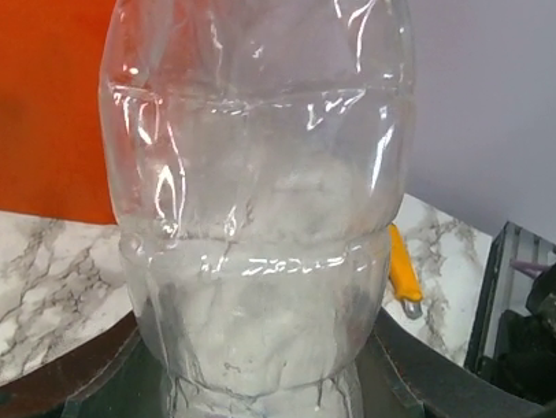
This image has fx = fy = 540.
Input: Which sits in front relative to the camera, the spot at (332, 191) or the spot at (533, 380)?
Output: The spot at (332, 191)
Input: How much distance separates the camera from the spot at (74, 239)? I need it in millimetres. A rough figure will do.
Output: 497 millimetres
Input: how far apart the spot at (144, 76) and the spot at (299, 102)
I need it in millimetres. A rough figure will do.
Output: 26 millimetres
